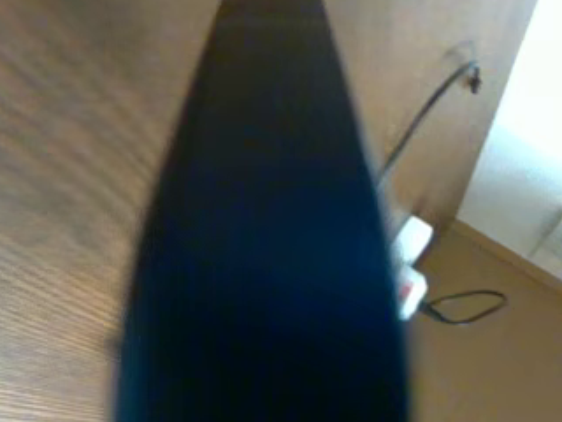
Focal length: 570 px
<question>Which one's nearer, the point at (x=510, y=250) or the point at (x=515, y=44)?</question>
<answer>Going with the point at (x=515, y=44).</answer>
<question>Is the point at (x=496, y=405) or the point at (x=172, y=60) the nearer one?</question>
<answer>The point at (x=172, y=60) is closest.</answer>
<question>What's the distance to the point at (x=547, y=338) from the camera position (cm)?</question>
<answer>Its depth is about 96.9 centimeters.</answer>
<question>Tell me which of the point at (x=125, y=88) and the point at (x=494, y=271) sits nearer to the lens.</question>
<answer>the point at (x=125, y=88)</answer>
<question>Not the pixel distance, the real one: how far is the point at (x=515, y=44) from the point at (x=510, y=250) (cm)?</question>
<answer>Estimated: 52.4 centimeters.</answer>
